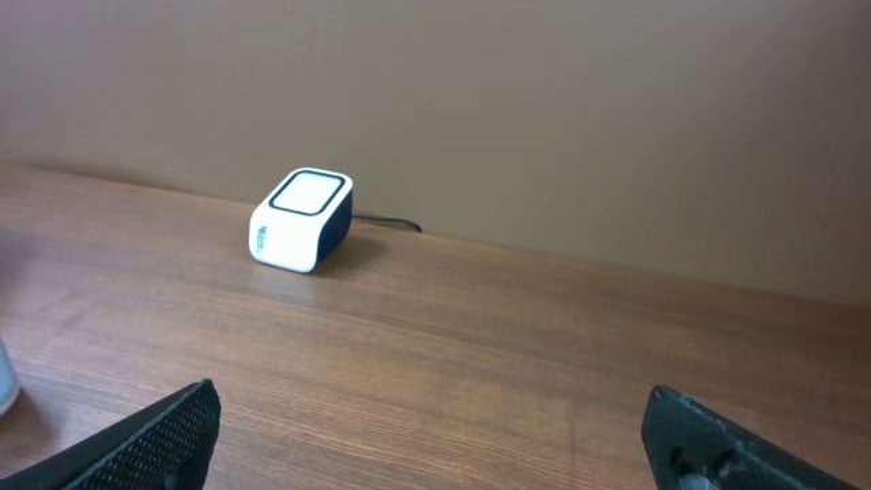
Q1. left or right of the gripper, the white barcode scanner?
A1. Left.

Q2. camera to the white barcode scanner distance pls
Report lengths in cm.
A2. 49.6 cm.

